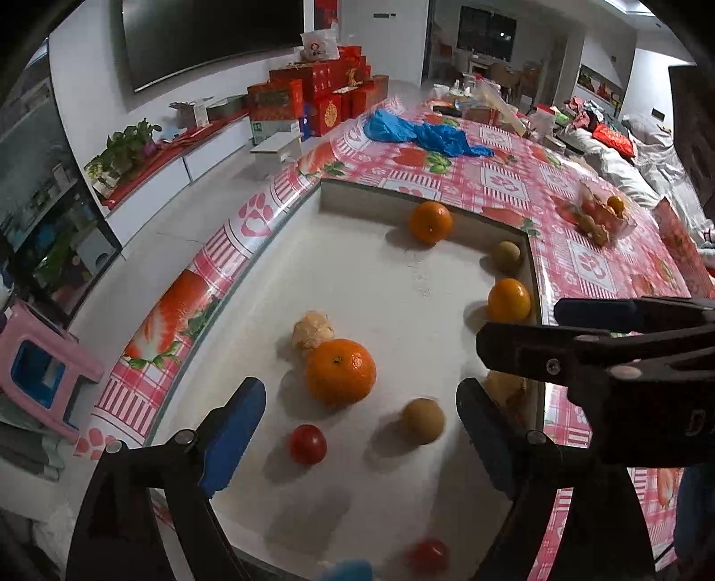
**Question:** Measure the straight-line distance from the round brown fruit at pixel (422, 421) to the large orange at pixel (340, 371).
**Answer:** 5.4 centimeters.

**Question:** Point (231, 145) from the blue bag at pixel (425, 133), distance?
**Answer:** 158.6 centimeters.

**Question:** Check: the shallow white tray at pixel (357, 196) nearer than 50 centimeters to camera?
**Answer:** Yes.

